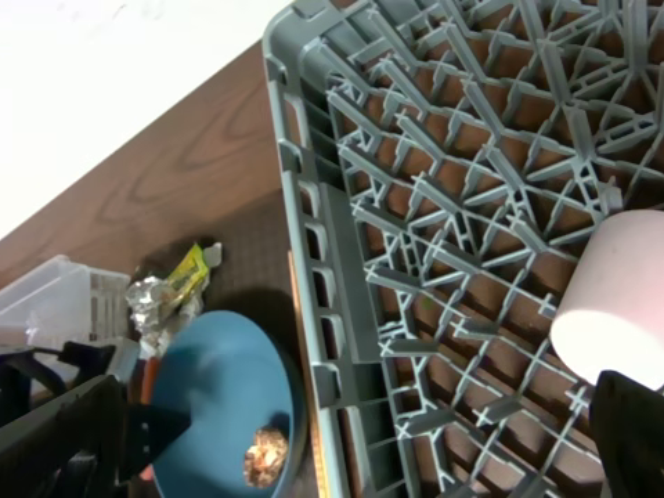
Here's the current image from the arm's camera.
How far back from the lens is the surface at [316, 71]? Roughly 47.0 cm
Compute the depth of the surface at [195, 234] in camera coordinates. Roughly 58.2 cm
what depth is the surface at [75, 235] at Roughly 76.9 cm
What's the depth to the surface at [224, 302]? Roughly 52.9 cm
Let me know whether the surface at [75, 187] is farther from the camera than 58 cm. Yes
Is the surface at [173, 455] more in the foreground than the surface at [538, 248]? No
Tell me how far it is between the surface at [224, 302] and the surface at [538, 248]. Roughly 34.9 cm
